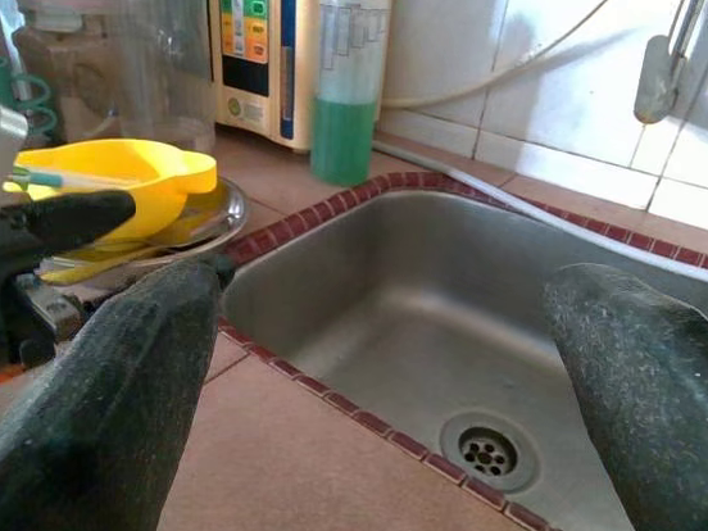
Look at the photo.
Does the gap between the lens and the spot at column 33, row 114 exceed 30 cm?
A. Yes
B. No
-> A
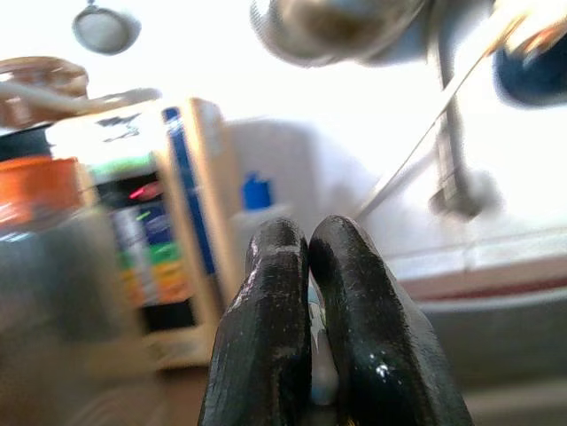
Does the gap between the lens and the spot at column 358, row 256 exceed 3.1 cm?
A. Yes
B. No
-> A
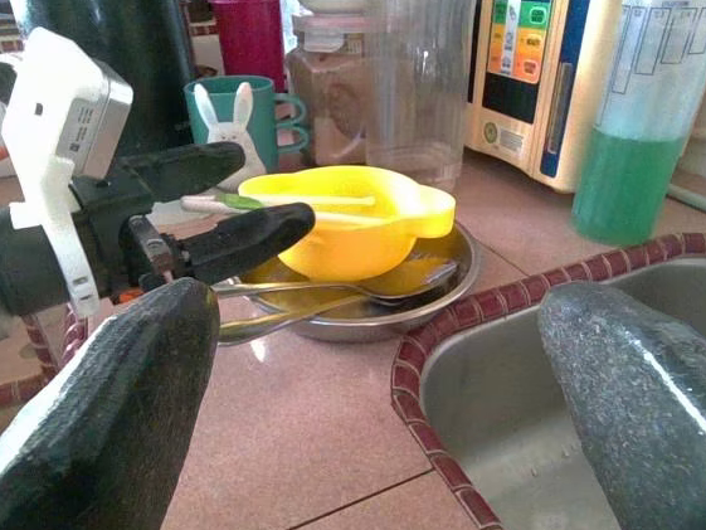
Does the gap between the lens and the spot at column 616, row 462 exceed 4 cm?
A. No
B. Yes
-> B
